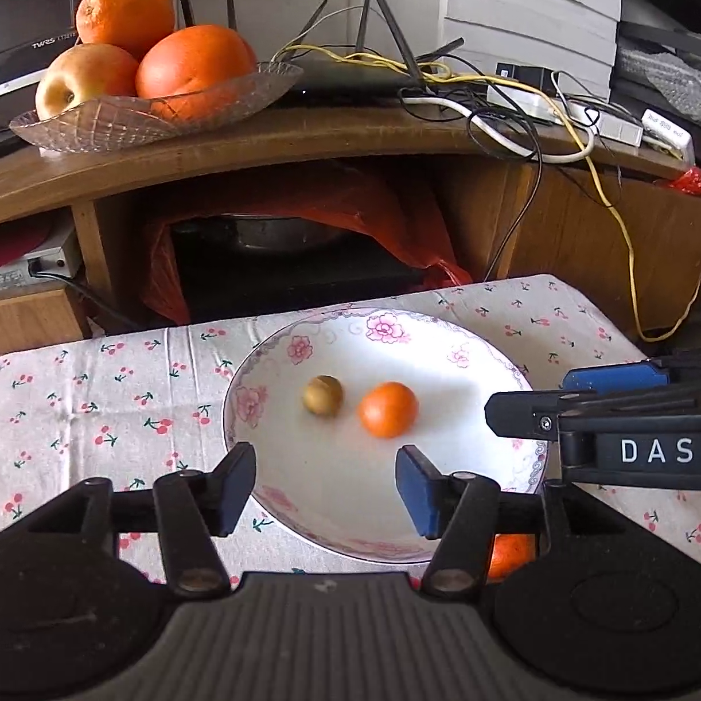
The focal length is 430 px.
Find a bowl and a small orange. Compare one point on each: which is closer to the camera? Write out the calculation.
Bowl: at (100, 124), depth ≈ 21.5 cm
Small orange: at (386, 409), depth ≈ 23.7 cm
Compare the depths: 21.5 < 23.7
Closer: bowl
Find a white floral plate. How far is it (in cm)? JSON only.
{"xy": [326, 476], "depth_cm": 22.3}
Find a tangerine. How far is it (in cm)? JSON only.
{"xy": [132, 16], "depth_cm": 22.8}
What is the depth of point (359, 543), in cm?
17.8
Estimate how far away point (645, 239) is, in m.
0.419
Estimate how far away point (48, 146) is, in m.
0.232
